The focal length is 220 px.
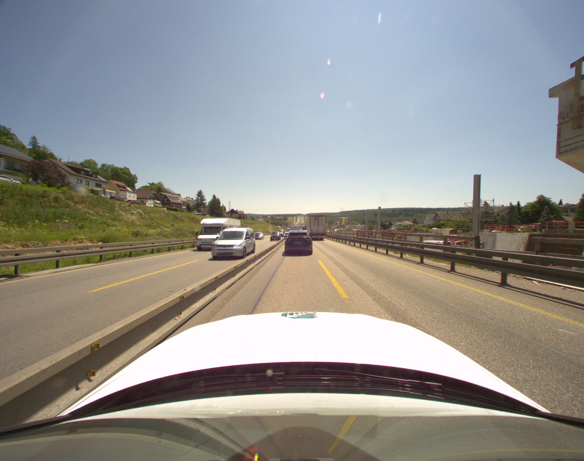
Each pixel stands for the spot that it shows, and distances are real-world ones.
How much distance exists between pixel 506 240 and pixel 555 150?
35216 mm

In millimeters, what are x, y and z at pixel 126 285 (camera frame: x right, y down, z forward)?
(-4852, 1582, 6237)

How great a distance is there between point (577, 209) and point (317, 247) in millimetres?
14596

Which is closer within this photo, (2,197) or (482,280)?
(482,280)

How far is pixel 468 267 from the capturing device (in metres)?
8.46

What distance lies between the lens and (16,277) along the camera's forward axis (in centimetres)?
772

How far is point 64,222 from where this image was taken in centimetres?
2494

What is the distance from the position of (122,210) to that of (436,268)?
168 ft

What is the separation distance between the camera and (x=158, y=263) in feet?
35.6

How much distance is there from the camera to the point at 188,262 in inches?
436

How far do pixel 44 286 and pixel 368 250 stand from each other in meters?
16.3

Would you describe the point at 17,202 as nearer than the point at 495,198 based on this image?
Yes

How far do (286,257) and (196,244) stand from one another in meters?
14.0

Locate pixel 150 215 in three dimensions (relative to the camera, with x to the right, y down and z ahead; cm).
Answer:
(-3403, -312, 5105)

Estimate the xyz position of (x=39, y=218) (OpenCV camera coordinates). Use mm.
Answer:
(-27032, -1076, 23049)

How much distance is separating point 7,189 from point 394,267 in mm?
38785

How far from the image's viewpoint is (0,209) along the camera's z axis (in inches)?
824

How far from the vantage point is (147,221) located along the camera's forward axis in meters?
47.0

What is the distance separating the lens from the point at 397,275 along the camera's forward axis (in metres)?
7.21

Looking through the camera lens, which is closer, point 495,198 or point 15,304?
point 15,304

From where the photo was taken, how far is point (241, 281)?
666 centimetres

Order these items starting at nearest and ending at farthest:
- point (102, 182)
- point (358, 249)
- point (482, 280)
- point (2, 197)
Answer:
point (482, 280), point (358, 249), point (2, 197), point (102, 182)

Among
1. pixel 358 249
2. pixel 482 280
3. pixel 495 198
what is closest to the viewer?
pixel 482 280
